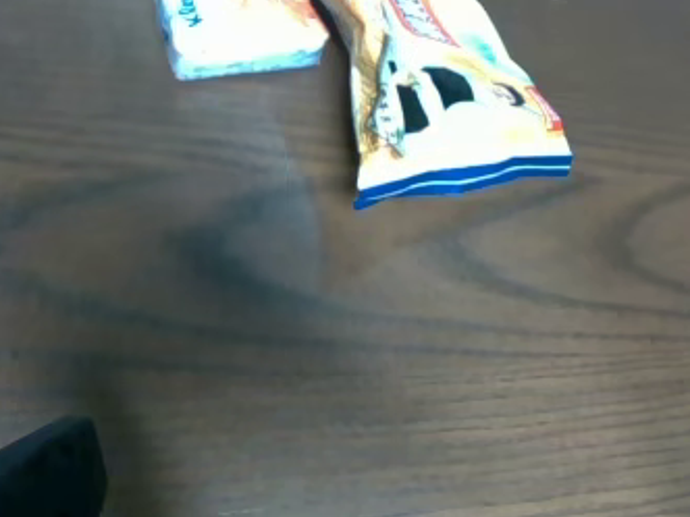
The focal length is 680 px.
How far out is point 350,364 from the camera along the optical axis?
29.2 centimetres

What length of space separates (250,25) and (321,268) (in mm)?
115

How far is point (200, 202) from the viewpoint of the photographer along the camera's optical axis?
0.301 m

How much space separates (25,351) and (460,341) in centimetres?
17.5

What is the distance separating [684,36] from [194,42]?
1.044ft

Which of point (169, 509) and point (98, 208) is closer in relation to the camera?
point (169, 509)

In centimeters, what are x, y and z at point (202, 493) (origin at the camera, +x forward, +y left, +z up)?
(26.2, 5.1, -8.6)

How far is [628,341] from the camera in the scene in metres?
0.326

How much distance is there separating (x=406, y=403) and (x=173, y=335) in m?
0.100

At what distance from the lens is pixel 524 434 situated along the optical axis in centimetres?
29.8

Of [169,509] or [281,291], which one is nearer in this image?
[169,509]

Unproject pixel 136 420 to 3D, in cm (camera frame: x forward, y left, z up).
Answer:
(26.5, 7.7, -6.0)

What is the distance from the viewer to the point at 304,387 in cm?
28.4

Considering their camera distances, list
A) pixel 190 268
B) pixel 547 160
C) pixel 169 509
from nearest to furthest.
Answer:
pixel 169 509 < pixel 190 268 < pixel 547 160

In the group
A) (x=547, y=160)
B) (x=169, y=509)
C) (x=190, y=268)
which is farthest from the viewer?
(x=547, y=160)

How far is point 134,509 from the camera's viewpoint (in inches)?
10.03

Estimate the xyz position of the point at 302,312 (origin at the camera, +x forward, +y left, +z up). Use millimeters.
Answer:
(295, 17, -23)

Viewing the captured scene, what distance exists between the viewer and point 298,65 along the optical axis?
12.96 inches

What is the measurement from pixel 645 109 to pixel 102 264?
0.310 metres

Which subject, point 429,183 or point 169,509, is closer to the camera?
point 169,509

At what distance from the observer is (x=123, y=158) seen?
300 millimetres

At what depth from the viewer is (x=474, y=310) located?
1.029ft

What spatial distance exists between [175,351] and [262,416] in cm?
4.3
